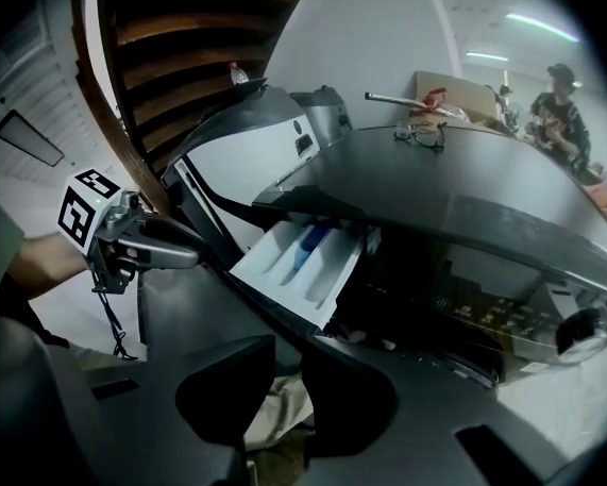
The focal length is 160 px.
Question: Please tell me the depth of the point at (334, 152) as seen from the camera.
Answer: Its depth is about 34.8 centimeters.

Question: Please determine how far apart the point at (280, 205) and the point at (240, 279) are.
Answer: Best guess: 11.7 centimeters.

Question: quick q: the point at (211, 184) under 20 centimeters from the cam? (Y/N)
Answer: N

